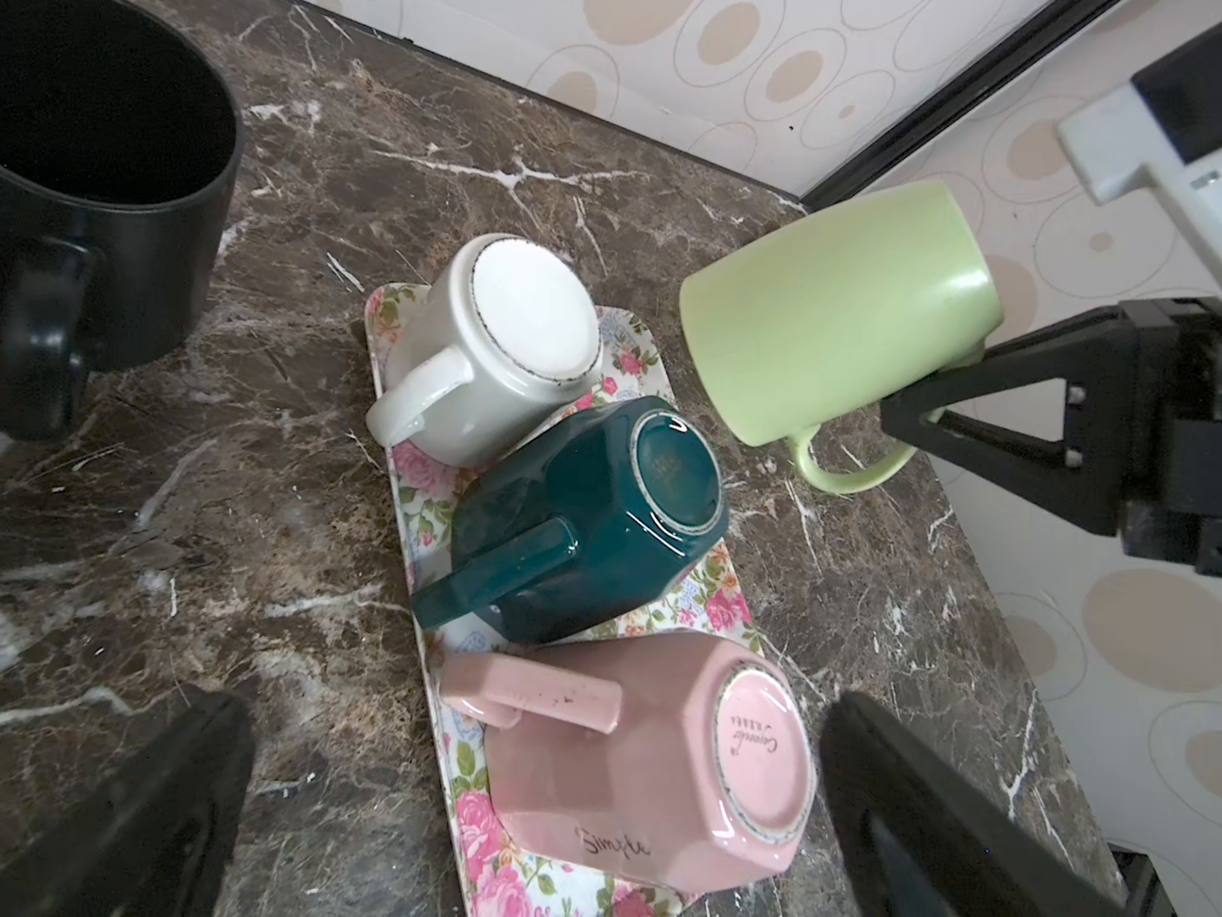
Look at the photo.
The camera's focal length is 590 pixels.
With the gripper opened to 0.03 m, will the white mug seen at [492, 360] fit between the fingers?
No
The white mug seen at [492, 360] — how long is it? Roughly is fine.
Approximately 0.11 m
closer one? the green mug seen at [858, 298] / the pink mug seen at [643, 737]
The pink mug
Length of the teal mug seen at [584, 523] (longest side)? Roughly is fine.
Approximately 0.13 m
